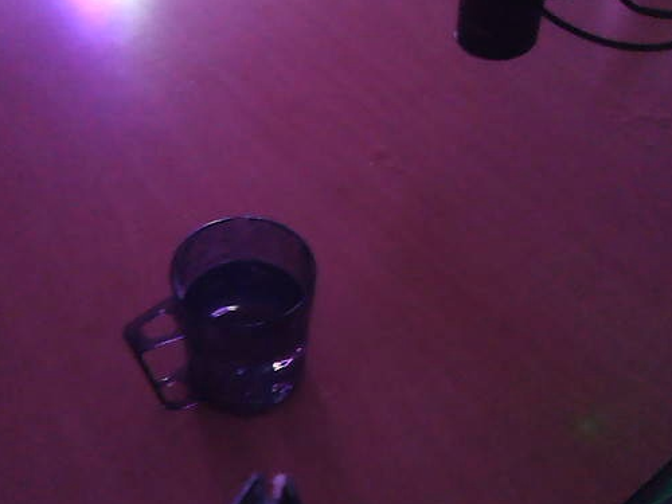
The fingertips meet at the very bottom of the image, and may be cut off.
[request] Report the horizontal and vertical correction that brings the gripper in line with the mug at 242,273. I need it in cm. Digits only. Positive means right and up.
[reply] -3.5, 0.8
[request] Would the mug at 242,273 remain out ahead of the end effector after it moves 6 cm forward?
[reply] Yes
